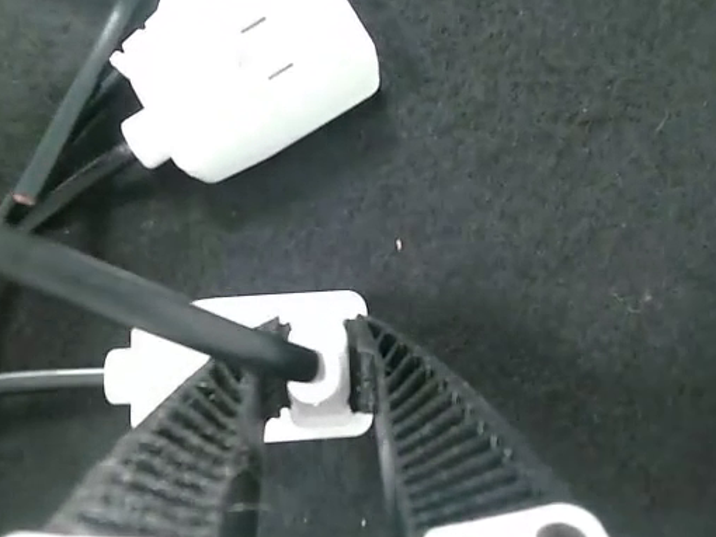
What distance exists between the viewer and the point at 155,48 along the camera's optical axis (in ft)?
0.462

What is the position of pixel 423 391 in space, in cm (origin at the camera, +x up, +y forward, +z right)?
(-2.1, 10.8, 1.1)

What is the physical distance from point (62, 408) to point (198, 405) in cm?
6.3

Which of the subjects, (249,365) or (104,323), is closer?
(249,365)

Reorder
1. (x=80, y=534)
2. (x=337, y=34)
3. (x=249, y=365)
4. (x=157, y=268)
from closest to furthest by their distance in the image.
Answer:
(x=80, y=534)
(x=249, y=365)
(x=337, y=34)
(x=157, y=268)

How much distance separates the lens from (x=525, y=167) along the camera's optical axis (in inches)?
5.76

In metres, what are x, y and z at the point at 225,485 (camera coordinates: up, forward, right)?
(-0.029, 0.088, -0.018)

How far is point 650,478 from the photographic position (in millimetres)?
140

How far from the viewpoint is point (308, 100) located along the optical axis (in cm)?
13.3

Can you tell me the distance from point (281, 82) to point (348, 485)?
0.089 m

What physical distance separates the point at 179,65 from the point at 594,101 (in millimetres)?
93

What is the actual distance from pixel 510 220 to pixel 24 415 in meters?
0.120

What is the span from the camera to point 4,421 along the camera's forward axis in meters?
0.148

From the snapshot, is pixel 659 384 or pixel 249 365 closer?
pixel 249 365

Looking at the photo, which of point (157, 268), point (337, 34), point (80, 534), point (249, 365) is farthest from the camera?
point (157, 268)

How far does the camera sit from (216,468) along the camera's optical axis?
3.56 inches

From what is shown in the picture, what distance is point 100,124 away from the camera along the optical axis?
15.2 centimetres

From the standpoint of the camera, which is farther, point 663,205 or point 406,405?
point 663,205

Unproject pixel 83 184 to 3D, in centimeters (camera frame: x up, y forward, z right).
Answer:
(1.9, 14.8, -6.3)

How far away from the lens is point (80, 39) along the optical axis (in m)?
0.154

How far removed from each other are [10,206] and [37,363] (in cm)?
3.7

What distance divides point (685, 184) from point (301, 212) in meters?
0.088

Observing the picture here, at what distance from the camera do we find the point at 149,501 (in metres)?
0.085
